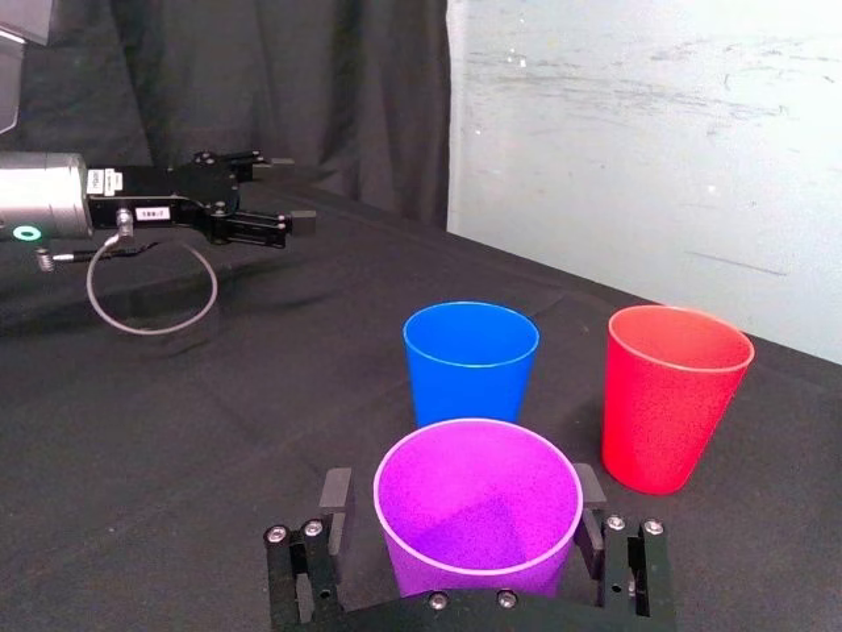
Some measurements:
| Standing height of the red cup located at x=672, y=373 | 3.3 inches. |
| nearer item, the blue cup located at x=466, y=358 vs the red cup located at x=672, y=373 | The red cup. |
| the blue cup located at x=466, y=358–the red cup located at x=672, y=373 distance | 4.2 inches. |
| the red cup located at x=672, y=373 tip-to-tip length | 3.8 inches. |
